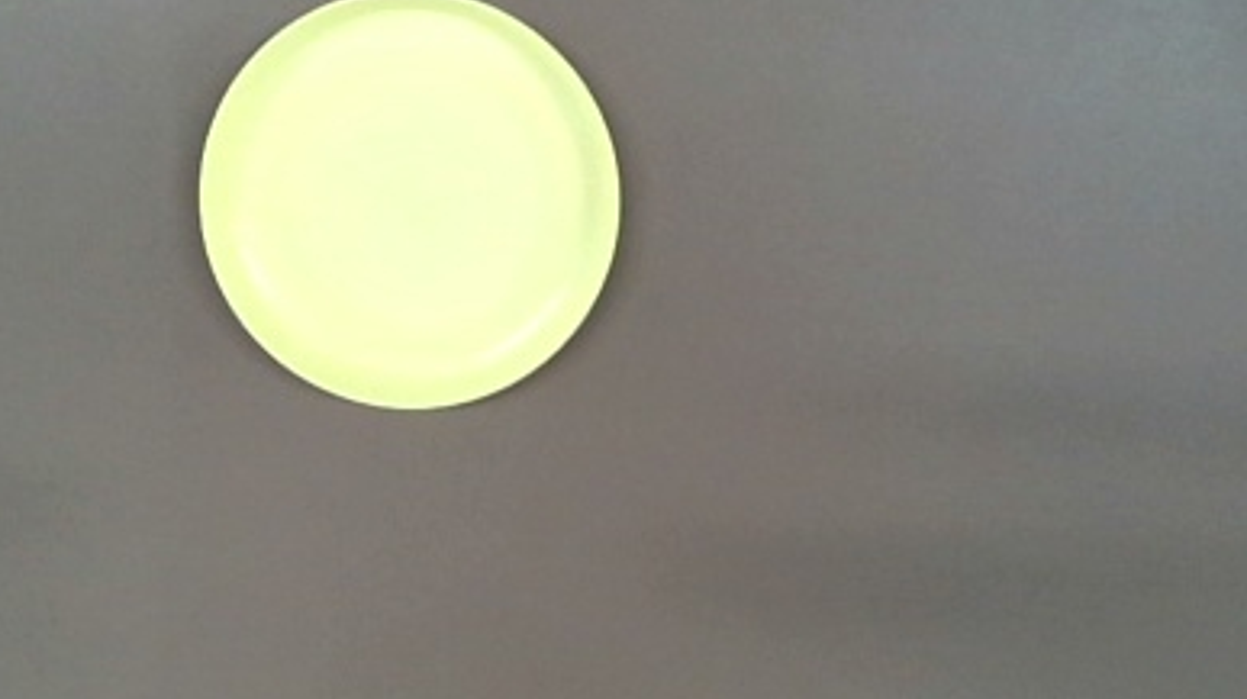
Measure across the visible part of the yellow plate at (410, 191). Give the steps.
Physical span ≈ 18.4 cm
Edge pixels: (201, 199), (617, 199)
Apparent span = 617 - 201 = 416 px
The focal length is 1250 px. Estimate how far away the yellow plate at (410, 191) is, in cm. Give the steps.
Distance from the camera = focal length × physical span / apparent span = 1250 × 18.4 / 416 = 55.3 cm
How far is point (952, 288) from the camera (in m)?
0.569
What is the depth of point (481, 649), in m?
0.613
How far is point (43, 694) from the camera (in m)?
0.620
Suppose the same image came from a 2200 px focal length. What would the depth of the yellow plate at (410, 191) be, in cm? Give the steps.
Distance from the camera = focal length × physical span / apparent span = 2200 × 18.4 / 416 = 97.3 cm
